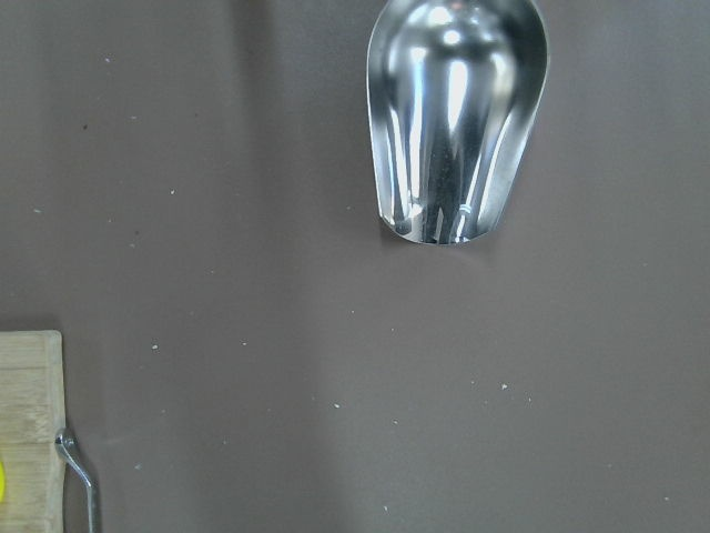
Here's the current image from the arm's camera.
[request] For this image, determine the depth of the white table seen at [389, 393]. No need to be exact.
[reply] This photo doesn't show any white table.
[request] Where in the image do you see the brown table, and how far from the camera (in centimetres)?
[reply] [333, 390], 32 cm
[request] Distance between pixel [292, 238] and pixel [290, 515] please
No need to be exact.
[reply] It's about 17 cm.
